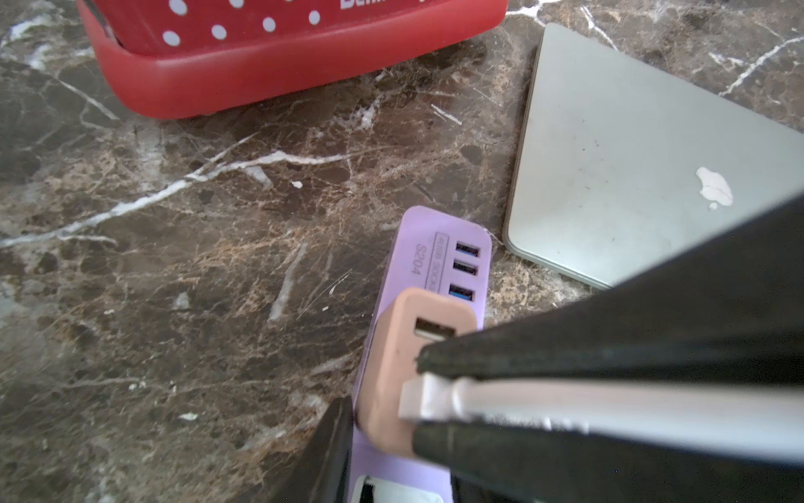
TCP lateral offset to the silver laptop @ 631,151 (centimeters; positive means left) = -17.4
fingertip-to-red toaster @ 260,57 lateral offset (centimeters; count left as positive) = 7.3
required lateral move for the purple power strip @ 419,227 = right
Up/down (gripper camera) from the gripper axis to the red toaster @ 260,57 = up
fingers to the red toaster @ 260,57 forward along the approach axis (centimeters) = 11.5
fingertips → the peach adapter @ 392,348 (centimeters) = 3.3
TCP approach distance the silver laptop @ 631,151 (centimeters) = 15.7
TCP vertical move in camera frame for the silver laptop @ 631,151 = up
